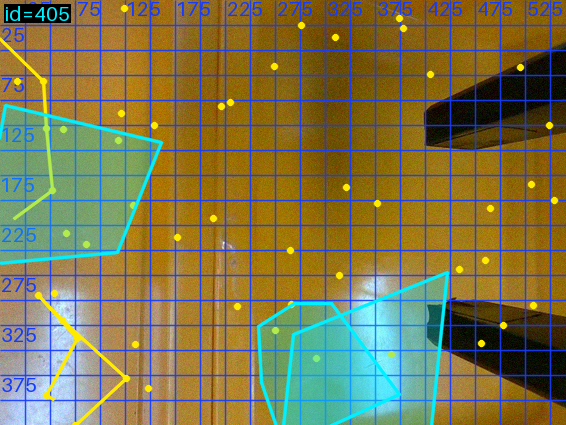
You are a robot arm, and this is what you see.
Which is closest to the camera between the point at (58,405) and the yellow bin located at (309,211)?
The point at (58,405).
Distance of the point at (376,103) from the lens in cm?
22.1cm.
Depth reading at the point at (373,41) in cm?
22.2cm.
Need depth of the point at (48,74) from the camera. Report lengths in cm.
15.2cm.
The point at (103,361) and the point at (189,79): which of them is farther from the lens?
The point at (103,361).
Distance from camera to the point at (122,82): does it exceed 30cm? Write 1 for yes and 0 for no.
0
